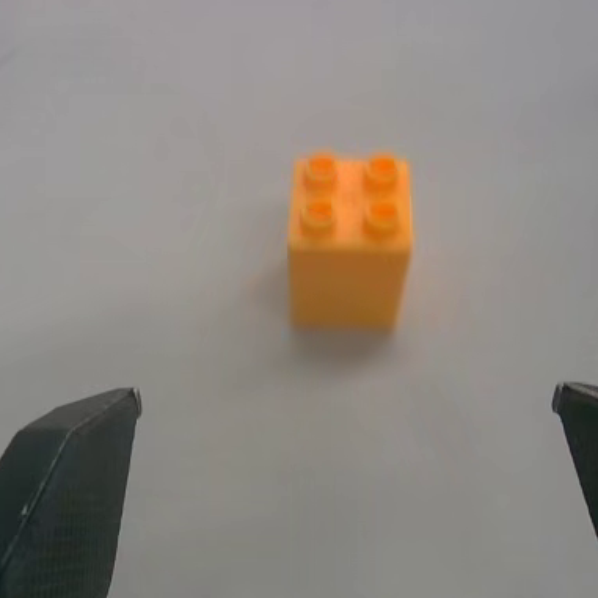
The real-world width of the orange-yellow cube is close to 0.031m.
The true length of the orange-yellow cube, not its pixel size, is 0.046m.
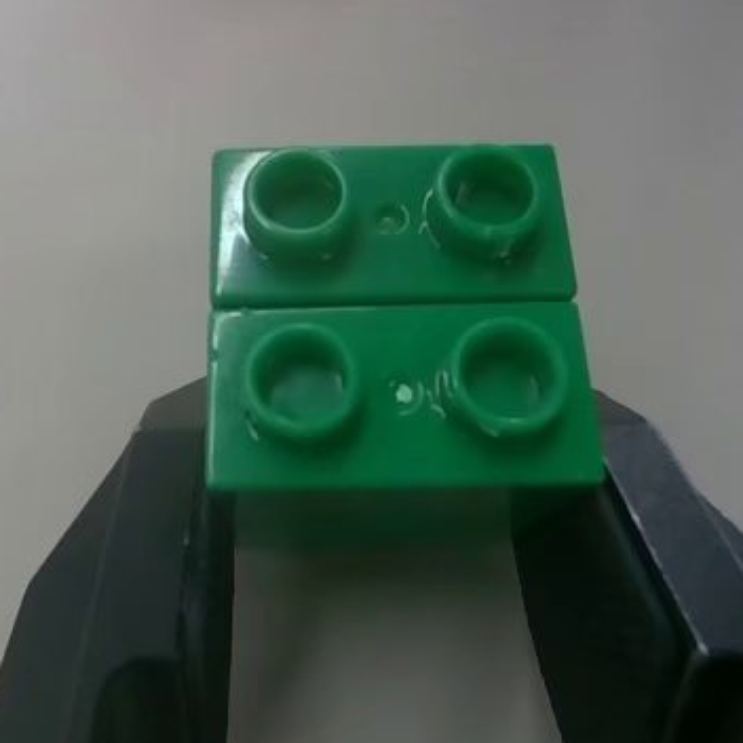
The true length of the green cube @ (319, 224), not its pixel size, is 0.033m.
